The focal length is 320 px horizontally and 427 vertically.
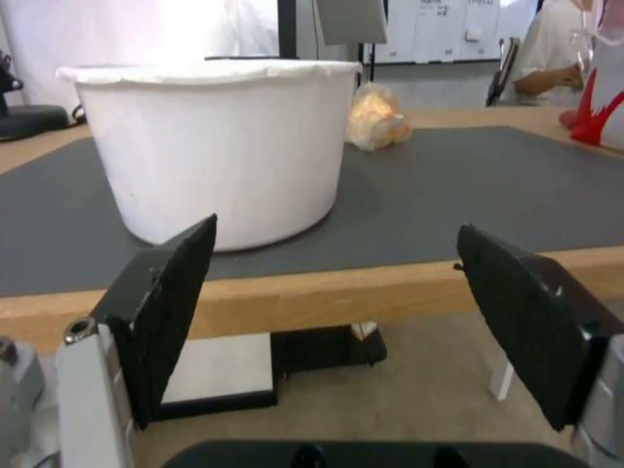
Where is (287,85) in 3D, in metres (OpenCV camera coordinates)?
(-0.015, -0.067, 0.189)

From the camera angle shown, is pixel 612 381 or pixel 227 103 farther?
pixel 227 103

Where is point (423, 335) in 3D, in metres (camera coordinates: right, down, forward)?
(0.488, 0.334, 1.380)

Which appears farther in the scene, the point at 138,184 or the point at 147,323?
the point at 138,184

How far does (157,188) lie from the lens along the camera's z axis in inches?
7.92

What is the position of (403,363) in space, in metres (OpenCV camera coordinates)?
(0.364, 0.387, 1.260)

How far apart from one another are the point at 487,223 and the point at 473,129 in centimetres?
36.3

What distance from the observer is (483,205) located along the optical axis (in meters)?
0.302

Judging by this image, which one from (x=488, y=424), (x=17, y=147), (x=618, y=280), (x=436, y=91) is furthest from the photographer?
(x=436, y=91)

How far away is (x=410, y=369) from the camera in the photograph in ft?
4.058

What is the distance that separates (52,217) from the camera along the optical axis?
0.905 feet

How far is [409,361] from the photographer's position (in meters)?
1.271

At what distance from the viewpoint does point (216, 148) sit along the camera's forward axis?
0.189 metres

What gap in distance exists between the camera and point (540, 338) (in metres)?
0.086

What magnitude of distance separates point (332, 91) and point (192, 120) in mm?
93

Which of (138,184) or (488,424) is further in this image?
(488,424)

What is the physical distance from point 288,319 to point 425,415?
3.460 ft

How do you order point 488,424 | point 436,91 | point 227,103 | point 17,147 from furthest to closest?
point 436,91
point 488,424
point 17,147
point 227,103

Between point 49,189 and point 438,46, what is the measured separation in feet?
10.162

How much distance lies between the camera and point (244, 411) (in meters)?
1.094

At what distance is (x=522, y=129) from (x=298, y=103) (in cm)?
56.4

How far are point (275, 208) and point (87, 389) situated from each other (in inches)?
6.57

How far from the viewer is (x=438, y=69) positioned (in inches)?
121.25
